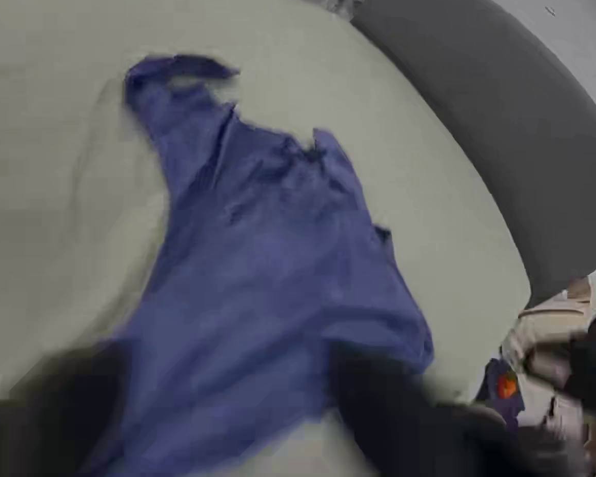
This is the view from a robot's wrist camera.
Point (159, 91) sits 30.8 centimetres from the camera.
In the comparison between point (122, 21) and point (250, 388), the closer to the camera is point (250, 388).
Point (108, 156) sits 24.9 centimetres from the camera.
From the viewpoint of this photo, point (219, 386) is 20.9 centimetres away.
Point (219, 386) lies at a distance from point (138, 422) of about 6.9 centimetres.
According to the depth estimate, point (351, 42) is 95.5 centimetres from the camera.
